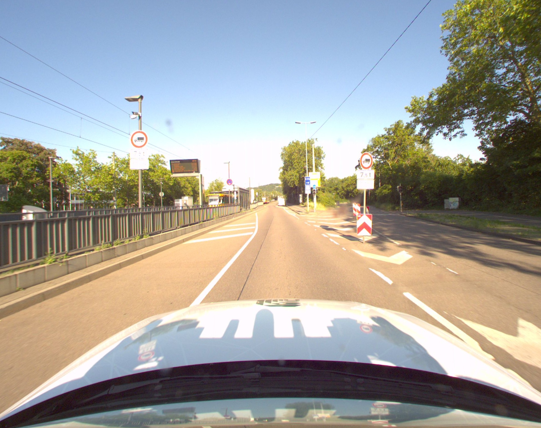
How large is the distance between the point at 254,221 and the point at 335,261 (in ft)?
54.4

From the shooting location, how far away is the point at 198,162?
15.1 meters

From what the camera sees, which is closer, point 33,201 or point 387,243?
point 387,243

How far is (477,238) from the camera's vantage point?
34.9 feet

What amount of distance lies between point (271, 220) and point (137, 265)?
55.2 ft

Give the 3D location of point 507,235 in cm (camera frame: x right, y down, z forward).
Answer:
(936, 82, 1042)

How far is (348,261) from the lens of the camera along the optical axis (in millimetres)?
7023

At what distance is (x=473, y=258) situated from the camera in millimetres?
7047

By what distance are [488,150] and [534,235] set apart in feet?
64.9

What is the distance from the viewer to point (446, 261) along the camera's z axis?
676cm

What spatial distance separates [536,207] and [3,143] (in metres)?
62.1

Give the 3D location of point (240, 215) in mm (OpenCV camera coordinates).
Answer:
(-3015, 88, 27213)

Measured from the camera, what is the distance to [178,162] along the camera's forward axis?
15092 millimetres

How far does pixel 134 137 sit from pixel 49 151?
43.9 meters

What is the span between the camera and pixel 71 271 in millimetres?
5553

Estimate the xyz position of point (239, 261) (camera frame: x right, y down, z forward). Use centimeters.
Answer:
(-83, 125, 728)

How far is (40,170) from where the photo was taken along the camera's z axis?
39026 mm

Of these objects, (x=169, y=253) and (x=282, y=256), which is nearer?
(x=282, y=256)

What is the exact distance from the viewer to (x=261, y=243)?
34.9 feet

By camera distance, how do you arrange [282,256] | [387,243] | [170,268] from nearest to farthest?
[170,268]
[282,256]
[387,243]

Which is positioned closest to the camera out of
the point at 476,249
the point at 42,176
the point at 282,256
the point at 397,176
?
the point at 282,256

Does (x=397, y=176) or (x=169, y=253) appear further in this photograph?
(x=397, y=176)

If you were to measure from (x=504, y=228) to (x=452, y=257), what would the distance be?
25.9ft
